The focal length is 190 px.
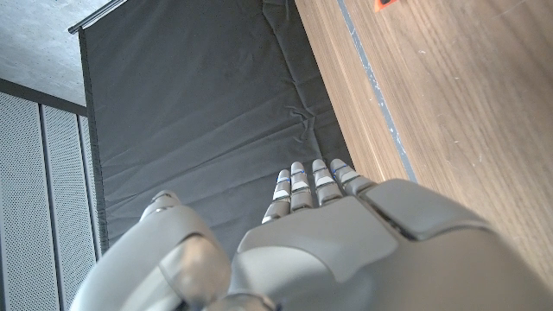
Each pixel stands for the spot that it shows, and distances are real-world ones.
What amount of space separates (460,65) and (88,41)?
108.4 centimetres

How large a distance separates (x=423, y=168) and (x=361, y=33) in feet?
0.594

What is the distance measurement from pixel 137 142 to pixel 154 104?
0.411 feet

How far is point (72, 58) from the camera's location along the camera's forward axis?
908 mm

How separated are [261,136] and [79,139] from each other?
3.946ft

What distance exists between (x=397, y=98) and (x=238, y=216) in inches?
16.51

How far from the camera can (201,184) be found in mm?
543

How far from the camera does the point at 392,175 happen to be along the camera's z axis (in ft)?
0.999

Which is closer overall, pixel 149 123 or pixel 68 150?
pixel 149 123

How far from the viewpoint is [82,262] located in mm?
935

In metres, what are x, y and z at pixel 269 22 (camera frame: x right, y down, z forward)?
(-0.009, -0.375, 0.570)

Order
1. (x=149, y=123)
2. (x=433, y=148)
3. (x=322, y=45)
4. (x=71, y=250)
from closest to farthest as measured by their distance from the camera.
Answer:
(x=433, y=148)
(x=322, y=45)
(x=149, y=123)
(x=71, y=250)

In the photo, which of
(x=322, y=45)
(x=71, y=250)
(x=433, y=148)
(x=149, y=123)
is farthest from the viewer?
(x=71, y=250)

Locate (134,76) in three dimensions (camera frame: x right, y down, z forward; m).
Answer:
(-0.470, -0.264, 0.655)

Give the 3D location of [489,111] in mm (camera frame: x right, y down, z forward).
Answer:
(146, -30, 130)

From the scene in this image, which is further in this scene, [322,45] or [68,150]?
[68,150]

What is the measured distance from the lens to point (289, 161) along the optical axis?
19.66 inches

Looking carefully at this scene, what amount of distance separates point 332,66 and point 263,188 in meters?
0.311

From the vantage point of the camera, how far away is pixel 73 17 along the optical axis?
0.761m

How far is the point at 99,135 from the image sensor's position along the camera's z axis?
0.650 metres

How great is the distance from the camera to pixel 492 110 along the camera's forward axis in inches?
5.01

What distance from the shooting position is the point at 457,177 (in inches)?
6.89

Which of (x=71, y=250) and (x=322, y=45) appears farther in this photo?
(x=71, y=250)
